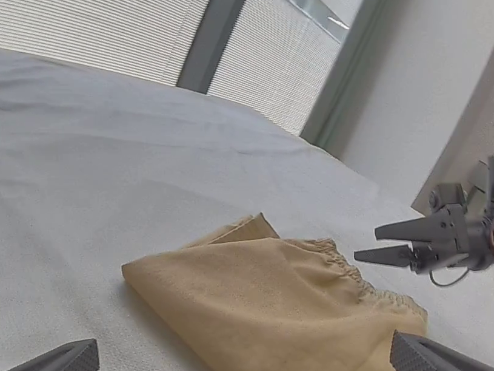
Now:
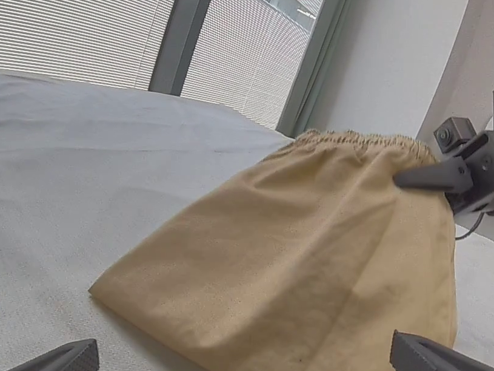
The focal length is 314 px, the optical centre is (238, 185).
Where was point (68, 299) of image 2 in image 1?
[84, 290]
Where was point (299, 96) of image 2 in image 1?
[324, 105]
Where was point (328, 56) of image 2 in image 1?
[357, 67]
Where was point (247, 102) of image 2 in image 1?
[271, 106]
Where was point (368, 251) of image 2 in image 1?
moved
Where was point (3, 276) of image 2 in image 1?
[19, 260]
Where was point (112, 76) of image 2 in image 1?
[141, 68]
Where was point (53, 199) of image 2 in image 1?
[75, 186]
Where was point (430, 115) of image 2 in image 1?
[455, 135]
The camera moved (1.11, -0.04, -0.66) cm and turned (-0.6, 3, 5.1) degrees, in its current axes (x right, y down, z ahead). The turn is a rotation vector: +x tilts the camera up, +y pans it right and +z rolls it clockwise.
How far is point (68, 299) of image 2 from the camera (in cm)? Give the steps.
Same point in image 1: (84, 290)
Lens distortion: too large to triangulate
Depth ≈ 21.2 cm
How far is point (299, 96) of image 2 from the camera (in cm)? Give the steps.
Same point in image 1: (324, 105)
Lens distortion: small
With the camera's turn undone = (324, 105) rotated by (0.6, -3, -5.1) degrees = (299, 96)
Shift in x = 299 − 299 = 0 px, too small to triangulate
Depth ≈ 201.8 cm
